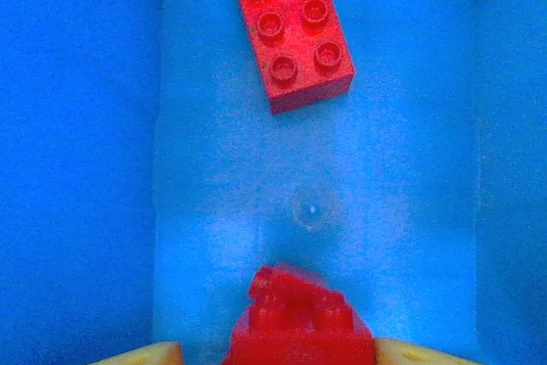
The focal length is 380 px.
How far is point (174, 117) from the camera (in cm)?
15.5
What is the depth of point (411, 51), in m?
0.149
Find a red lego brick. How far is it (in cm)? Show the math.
Location: (289, 13)
Edges: (253, 46), (339, 21)
Size in the image = √((339 - 253)² + (46 - 21)²) = 90 px
Physical size ≈ 3.1 cm
Depth = focal length × physical size / size in the image = 380 × 3.1 / 90 = 13.1 cm
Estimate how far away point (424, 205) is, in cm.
14.7
